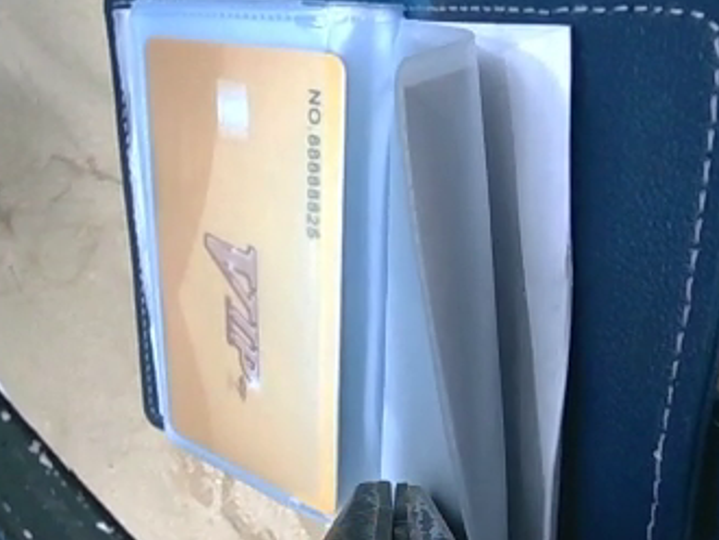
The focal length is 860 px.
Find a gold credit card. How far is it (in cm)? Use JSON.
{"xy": [247, 120], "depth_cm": 15.1}
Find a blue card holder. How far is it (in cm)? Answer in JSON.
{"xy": [674, 469], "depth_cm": 11.5}
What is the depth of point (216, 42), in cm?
15.1
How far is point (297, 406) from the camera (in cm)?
16.4
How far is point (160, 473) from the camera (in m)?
0.238
